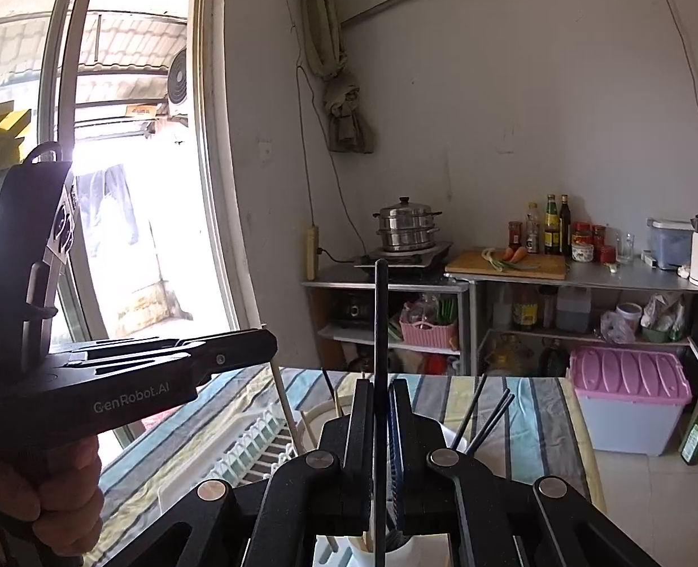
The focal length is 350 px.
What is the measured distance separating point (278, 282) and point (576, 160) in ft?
4.568

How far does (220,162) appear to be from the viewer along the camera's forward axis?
1.246 meters

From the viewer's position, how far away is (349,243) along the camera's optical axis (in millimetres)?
1824

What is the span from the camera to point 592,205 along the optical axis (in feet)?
3.955

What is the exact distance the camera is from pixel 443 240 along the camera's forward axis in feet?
5.385

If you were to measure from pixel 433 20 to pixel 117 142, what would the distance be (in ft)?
8.771

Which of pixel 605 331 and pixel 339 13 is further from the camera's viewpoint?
pixel 339 13

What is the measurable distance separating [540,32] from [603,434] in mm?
1751

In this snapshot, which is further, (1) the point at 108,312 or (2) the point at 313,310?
(1) the point at 108,312

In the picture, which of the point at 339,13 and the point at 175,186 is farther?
the point at 175,186

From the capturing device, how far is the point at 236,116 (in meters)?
1.203

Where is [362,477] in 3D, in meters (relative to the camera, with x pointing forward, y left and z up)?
(0.075, -0.003, -0.047)

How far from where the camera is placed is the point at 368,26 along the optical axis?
149.3cm

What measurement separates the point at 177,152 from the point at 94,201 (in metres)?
0.849

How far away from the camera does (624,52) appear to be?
904mm

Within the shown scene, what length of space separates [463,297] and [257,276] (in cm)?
79.4

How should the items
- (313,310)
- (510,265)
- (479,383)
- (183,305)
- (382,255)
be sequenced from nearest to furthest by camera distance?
(479,383) → (510,265) → (382,255) → (313,310) → (183,305)

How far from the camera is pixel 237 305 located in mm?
1380

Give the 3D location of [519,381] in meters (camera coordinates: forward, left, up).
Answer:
(0.553, -0.305, -0.174)

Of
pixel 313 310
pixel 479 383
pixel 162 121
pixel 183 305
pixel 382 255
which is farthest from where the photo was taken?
pixel 183 305

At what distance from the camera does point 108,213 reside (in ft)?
7.234

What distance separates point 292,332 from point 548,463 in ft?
4.194

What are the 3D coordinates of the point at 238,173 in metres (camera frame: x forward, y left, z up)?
(1.248, 0.428, 0.425)
